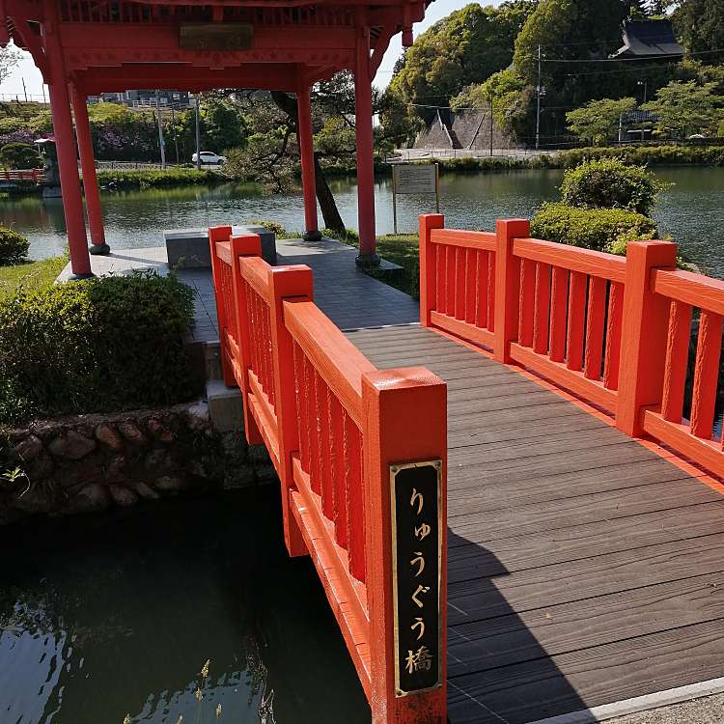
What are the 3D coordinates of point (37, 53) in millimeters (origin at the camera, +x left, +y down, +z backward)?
(3737, -3549, -8391)

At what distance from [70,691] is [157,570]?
3.80 feet

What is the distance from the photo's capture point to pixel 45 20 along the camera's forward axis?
7.73 meters

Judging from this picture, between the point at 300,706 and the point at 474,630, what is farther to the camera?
the point at 300,706

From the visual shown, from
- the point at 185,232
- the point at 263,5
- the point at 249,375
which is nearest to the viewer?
the point at 249,375

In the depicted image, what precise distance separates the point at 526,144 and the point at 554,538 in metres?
57.2

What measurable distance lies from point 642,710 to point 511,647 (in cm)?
44

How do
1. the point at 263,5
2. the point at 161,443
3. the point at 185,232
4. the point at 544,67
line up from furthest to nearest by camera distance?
the point at 544,67, the point at 185,232, the point at 263,5, the point at 161,443

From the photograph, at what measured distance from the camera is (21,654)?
165 inches

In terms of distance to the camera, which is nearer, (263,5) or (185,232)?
(263,5)

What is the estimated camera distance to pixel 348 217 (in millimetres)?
22609

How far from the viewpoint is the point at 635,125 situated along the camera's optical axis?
50531 millimetres

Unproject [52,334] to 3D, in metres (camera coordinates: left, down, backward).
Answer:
(2.28, -0.20, -5.37)

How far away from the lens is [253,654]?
4105mm

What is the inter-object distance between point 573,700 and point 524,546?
2.68ft

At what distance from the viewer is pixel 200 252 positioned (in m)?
10.5

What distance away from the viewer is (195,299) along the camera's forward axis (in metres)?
7.97

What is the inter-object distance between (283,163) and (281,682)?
12739 mm

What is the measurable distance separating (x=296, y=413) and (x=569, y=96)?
191 ft

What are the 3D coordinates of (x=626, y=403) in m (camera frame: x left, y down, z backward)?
(-1.39, 0.22, -3.83)

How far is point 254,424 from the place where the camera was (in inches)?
188

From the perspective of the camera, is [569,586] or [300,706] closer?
[569,586]

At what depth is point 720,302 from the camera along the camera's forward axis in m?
3.05
